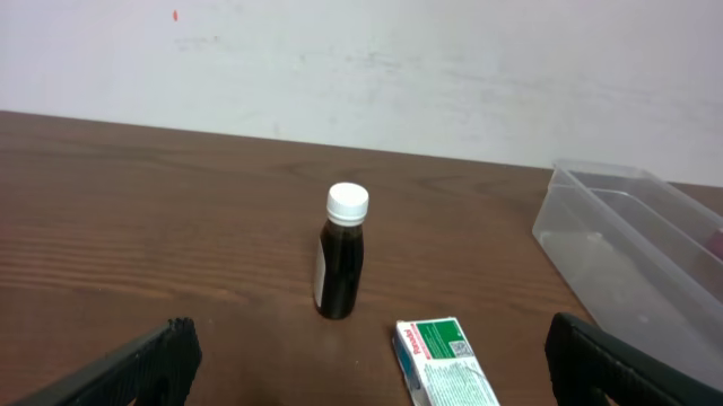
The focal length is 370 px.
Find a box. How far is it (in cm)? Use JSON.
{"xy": [445, 378], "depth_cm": 24.2}
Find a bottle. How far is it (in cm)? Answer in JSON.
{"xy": [340, 257], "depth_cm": 27.7}
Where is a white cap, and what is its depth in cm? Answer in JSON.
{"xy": [347, 202], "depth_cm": 26.0}
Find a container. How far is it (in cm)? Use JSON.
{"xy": [624, 231], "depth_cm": 31.6}
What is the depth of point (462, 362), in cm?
25.4
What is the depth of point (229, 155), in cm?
54.1
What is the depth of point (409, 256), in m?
0.399
